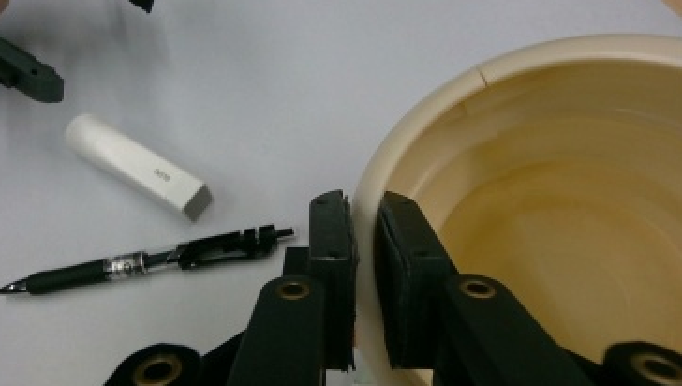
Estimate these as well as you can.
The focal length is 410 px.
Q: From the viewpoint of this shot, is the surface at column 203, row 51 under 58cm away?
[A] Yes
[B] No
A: [A] Yes
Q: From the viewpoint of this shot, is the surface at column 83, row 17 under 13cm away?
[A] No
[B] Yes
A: [A] No
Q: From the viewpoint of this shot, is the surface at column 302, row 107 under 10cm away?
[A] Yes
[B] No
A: [B] No
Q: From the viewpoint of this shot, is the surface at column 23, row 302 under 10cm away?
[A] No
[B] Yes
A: [A] No
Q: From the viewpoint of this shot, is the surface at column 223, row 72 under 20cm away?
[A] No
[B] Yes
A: [A] No
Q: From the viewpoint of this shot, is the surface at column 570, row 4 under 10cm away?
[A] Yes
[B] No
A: [B] No
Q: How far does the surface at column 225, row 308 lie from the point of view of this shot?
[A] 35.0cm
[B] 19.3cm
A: [B] 19.3cm
